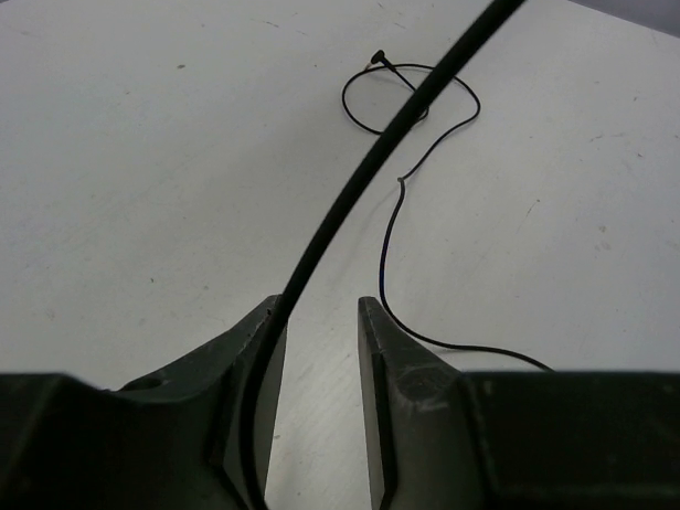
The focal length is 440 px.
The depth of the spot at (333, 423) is twenty-three centimetres.
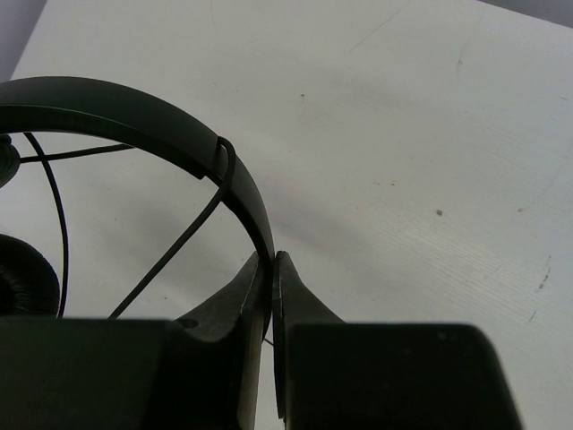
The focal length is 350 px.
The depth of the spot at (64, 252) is fifty-one centimetres.
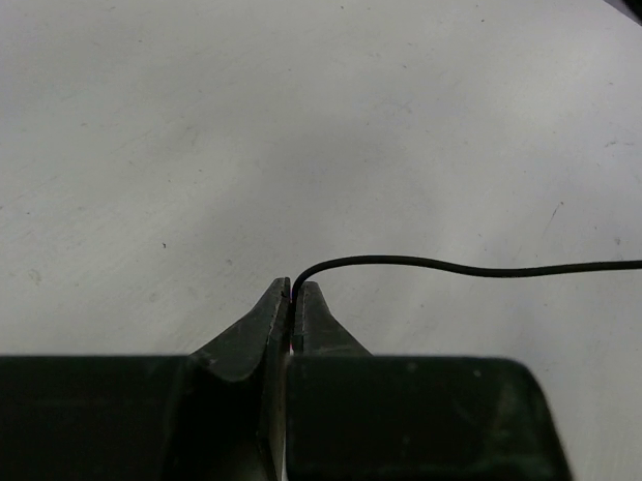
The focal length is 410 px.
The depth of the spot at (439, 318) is twenty-three centimetres.
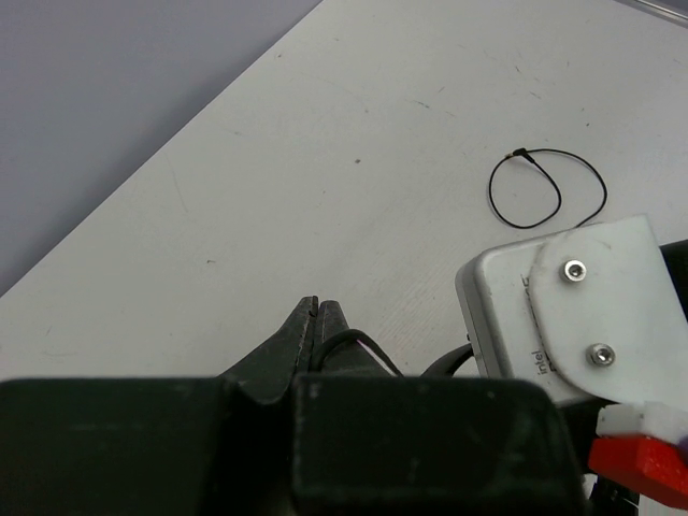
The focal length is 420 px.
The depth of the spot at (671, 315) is nine centimetres.
